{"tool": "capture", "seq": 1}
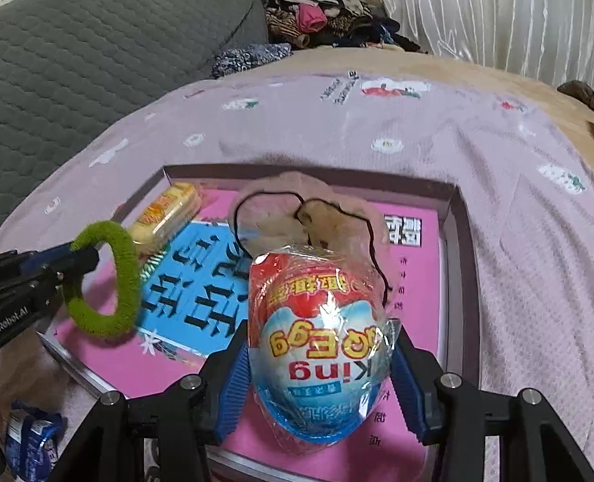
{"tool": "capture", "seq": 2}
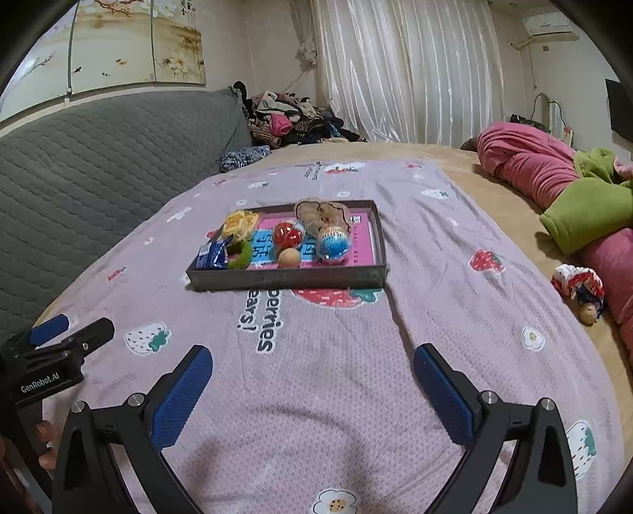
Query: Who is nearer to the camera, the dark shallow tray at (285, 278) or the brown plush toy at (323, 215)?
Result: It's the dark shallow tray.
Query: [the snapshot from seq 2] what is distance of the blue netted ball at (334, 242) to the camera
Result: The depth is 0.332 m.
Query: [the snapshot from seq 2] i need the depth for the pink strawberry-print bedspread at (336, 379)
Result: Depth: 0.203 m.
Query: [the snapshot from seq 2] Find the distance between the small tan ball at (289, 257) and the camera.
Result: Close to 0.351 m.
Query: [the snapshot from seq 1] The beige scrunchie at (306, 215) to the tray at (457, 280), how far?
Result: They're about 0.106 m apart.
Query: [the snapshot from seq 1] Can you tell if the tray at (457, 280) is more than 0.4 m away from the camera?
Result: No
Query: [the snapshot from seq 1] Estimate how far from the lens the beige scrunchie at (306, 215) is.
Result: It's about 0.177 m away.
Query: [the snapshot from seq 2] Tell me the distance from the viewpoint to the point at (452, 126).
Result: The depth is 1.996 m.
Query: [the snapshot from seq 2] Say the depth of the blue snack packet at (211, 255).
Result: It's 0.357 m away.
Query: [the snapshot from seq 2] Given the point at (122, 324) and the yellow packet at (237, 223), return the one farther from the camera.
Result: Probably the yellow packet at (237, 223).
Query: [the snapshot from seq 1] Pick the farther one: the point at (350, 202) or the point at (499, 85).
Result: The point at (499, 85) lies farther out.
